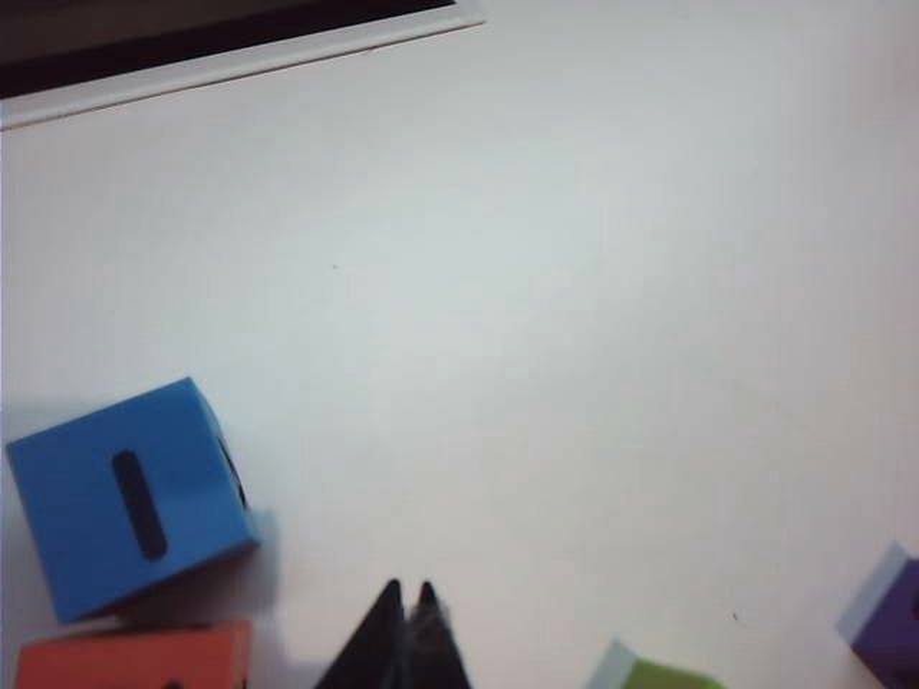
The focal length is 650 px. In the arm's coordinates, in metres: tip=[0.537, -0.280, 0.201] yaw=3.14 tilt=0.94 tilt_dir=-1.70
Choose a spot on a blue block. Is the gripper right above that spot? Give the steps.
Blue block: pixel (131, 495)
Going straight down, the gripper lands at: (369, 623)
Error right in the image ≈ -0.070 m
Error up in the image ≈ 0.030 m
Image right, in the arm's axes = (cos(yaw), sin(yaw)) = (cos(3.14), sin(3.14)) = (-1.000, 0.002)
Image up, in the arm's axes = (-sin(yaw), cos(yaw)) = (-0.002, -1.000)
Move = error right × image right + error up × image up = -0.070 × (-1.000, 0.002) + 0.030 × (-0.002, -1.000) = (0.070, -0.030) m
Target = tip + move = (0.537, -0.280) + (0.070, -0.030) = (0.607, -0.310) m
Length of the move = √(0.070² + (-0.030)²) = 0.076 m
Lined up (within 0.02 m)? 0.076 ≥ 0.02, so no
